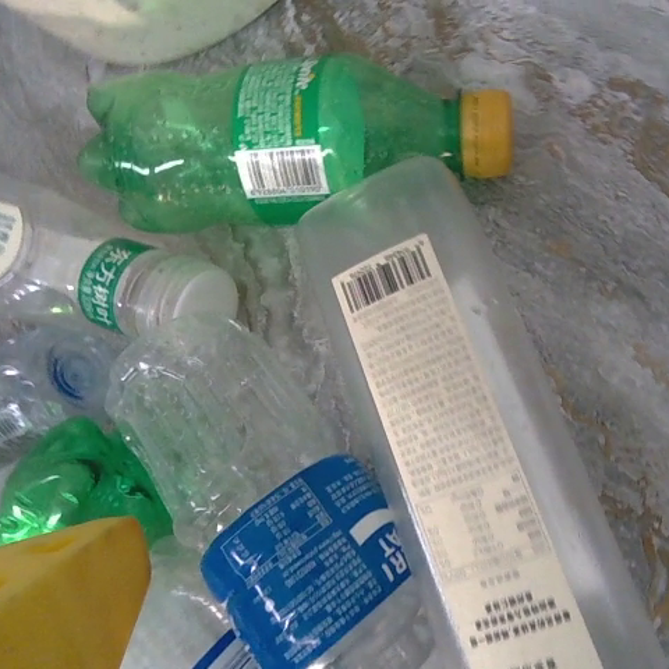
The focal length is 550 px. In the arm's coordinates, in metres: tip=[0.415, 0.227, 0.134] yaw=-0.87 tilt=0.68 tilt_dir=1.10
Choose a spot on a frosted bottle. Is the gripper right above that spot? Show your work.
Frosted bottle: at (512, 549)
Spot straight below the gripper: (477, 501)
Gap right in the picture ≈ 0.008 m
Gap up in the picture ≈ -0.012 m
Picture right, in the arm's axes = (cos(yaw), sin(yaw)) = (cos(-0.87), sin(-0.87)) = (0.645, -0.764)
Picture up, in the arm's axes = (-sin(yaw), cos(yaw)) = (0.764, 0.645)
Move = gap right * picture right + gap up * picture up = 0.008 * (0.645, -0.764) + (-0.012) * (0.764, 0.645) = (-0.004, -0.014) m
Target = tip + move = (0.415, 0.227) + (-0.004, -0.014) = (0.411, 0.213) m
Length of the move = sqrt((-0.004)^2 + (-0.014)^2) = 0.015 m
Lined up (within 0.02 m)? 0.015 < 0.02, so yes
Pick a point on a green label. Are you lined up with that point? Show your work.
Green label: at (103, 271)
Spot straight below the gripper: (477, 501)
Gap right in the picture ≈ -0.145 m
Gap up in the picture ≈ 0.082 m
Picture right, in the arm's axes = (cos(yaw), sin(yaw)) = (cos(-0.87), sin(-0.87)) = (0.645, -0.764)
Picture up, in the arm's axes = (-sin(yaw), cos(yaw)) = (0.764, 0.645)
Move = gap right * picture right + gap up * picture up = -0.145 * (0.645, -0.764) + 0.082 * (0.764, 0.645) = (-0.031, 0.164) m
Target = tip + move = (0.415, 0.227) + (-0.031, 0.164) = (0.384, 0.391) m
Length of the move = sqrt((-0.031)^2 + 0.164^2) = 0.167 m
Lined up (within 0.02 m)? 0.167 >= 0.02, so no
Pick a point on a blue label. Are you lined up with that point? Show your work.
Blue label: at (311, 558)
Spot straight below the gripper: (477, 501)
Gap right in the picture ≈ -0.048 m
Gap up in the picture ≈ -0.017 m
Picture right, in the arm's axes = (cos(yaw), sin(yaw)) = (cos(-0.87), sin(-0.87)) = (0.645, -0.764)
Picture up, in the arm's axes = (-sin(yaw), cos(yaw)) = (0.764, 0.645)
Move = gap right * picture right + gap up * picture up = -0.048 * (0.645, -0.764) + (-0.017) * (0.764, 0.645) = (-0.044, 0.026) m
Target = tip + move = (0.415, 0.227) + (-0.044, 0.026) = (0.371, 0.253) m
Length of the move = sqrt((-0.044)^2 + 0.026^2) = 0.051 m
Lined up (within 0.02 m)? 0.051 >= 0.02, so no
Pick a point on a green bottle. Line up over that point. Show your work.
Green bottle: at (248, 145)
Spot straight below the gripper: (477, 501)
Gap right in the picture ≈ -0.073 m
Gap up in the picture ≈ 0.115 m
Picture right, in the arm's axes = (cos(yaw), sin(yaw)) = (cos(-0.87), sin(-0.87)) = (0.645, -0.764)
Picture up, in the arm's axes = (-sin(yaw), cos(yaw)) = (0.764, 0.645)
Move = gap right * picture right + gap up * picture up = -0.073 * (0.645, -0.764) + 0.115 * (0.764, 0.645) = (0.041, 0.130) m
Target = tip + move = (0.415, 0.227) + (0.041, 0.130) = (0.456, 0.357) m
Length of the move = sqrt(0.041^2 + 0.130^2) = 0.136 m
Lined up before moving (within 0.02 m)? 0.136 >= 0.02, so no
